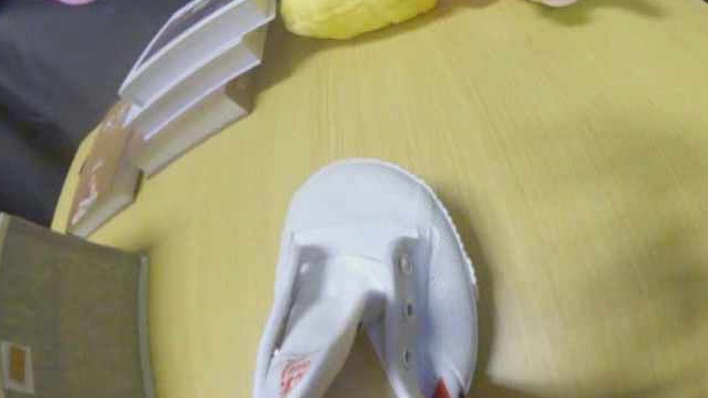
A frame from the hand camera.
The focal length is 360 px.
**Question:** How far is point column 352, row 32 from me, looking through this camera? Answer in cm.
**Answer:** 32.0 centimeters

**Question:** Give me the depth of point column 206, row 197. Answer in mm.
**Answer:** 328 millimeters

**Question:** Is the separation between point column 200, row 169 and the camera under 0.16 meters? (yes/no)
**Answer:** no

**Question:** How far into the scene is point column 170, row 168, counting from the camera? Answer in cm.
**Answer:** 38.7 centimeters

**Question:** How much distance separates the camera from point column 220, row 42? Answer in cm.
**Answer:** 30.4 centimeters

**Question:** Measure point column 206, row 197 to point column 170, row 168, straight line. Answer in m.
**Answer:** 0.104 meters

